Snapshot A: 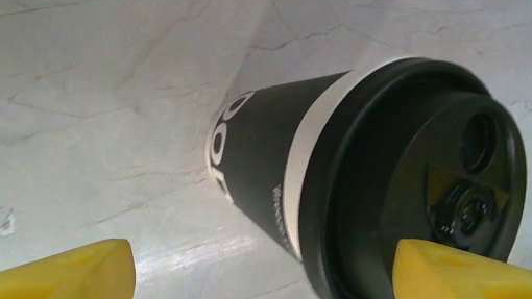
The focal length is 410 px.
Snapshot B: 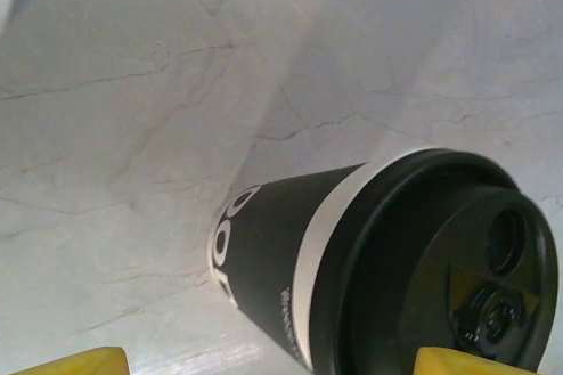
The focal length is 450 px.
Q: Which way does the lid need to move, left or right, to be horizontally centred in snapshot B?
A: left
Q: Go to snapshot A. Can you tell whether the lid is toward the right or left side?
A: right
